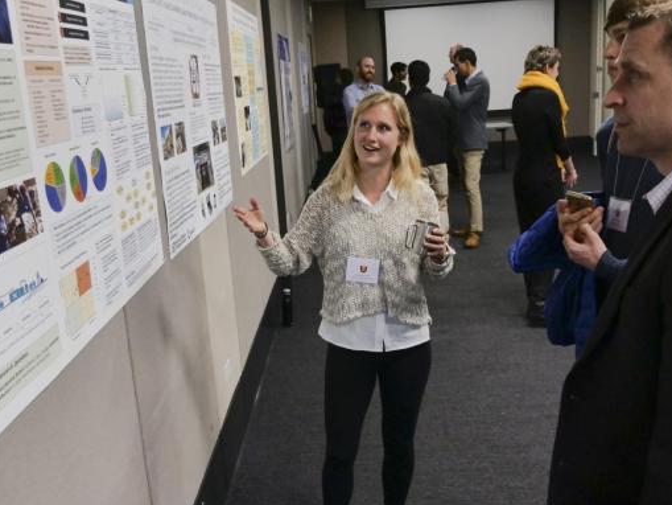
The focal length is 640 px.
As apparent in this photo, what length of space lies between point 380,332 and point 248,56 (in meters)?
2.08

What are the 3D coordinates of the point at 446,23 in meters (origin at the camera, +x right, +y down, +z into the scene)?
(1.86, -3.86, 10.84)

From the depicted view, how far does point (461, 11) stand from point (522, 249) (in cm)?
1012

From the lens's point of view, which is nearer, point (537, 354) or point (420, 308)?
point (420, 308)

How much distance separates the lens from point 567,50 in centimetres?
1106

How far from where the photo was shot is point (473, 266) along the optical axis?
486cm

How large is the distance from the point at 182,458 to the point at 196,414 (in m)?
0.18

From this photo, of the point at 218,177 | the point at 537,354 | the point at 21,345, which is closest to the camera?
the point at 21,345

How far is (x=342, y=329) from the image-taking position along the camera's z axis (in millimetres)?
1769

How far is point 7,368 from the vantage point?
0.92 meters

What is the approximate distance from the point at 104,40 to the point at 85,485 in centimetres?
89

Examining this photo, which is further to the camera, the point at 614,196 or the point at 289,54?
the point at 289,54

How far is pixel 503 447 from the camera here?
2531 mm

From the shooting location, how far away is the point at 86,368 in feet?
3.99

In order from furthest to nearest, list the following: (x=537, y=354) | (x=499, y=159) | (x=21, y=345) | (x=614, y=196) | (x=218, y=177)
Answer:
(x=499, y=159) → (x=537, y=354) → (x=218, y=177) → (x=614, y=196) → (x=21, y=345)

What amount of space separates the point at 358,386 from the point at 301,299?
2.67m

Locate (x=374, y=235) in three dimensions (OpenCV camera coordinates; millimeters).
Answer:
(103, -45, 1746)

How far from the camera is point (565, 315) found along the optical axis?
1.63 meters

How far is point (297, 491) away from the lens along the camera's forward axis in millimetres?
2322

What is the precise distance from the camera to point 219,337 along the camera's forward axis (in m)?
2.36

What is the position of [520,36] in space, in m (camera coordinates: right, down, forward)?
(3.11, -3.64, 10.90)

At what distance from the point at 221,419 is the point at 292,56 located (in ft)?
14.4

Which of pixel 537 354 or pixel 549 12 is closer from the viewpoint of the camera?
pixel 537 354
